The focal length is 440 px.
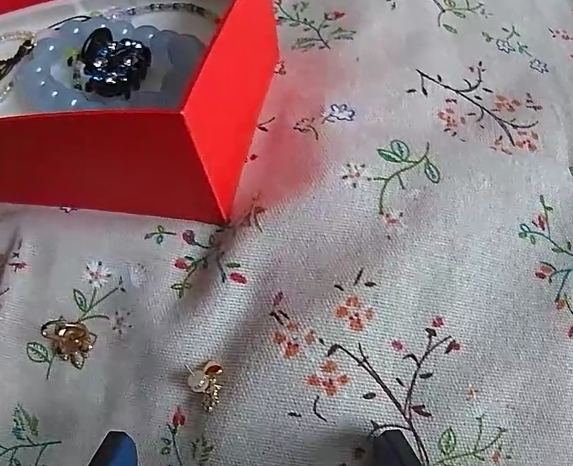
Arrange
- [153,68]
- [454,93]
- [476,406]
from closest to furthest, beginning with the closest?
[476,406] < [153,68] < [454,93]

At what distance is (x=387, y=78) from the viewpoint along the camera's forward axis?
166mm

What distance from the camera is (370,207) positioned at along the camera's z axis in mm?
139

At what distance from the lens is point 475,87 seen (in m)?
0.164

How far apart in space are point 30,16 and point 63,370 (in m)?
0.167

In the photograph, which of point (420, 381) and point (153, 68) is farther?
point (153, 68)

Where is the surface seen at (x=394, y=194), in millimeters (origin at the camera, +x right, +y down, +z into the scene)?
(35, -14, 141)

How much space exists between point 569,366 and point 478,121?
0.095 m

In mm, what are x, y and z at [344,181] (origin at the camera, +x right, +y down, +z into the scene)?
(19, -17, 143)

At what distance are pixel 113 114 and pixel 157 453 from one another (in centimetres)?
9.9

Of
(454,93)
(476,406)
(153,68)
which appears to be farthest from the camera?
(454,93)

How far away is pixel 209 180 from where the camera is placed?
124 millimetres

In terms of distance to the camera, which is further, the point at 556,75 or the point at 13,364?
the point at 556,75

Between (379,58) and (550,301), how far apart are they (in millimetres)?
116

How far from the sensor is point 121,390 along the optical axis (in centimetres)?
12.5

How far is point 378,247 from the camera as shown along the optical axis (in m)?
0.132

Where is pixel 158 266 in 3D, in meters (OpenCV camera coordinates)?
(-0.043, 0.010, 0.142)

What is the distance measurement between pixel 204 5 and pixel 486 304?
14.5cm

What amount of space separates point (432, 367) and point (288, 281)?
50mm

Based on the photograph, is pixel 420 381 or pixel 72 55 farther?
pixel 72 55

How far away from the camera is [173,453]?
0.115 meters

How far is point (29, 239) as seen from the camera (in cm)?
14.9

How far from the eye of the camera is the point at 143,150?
11.5cm
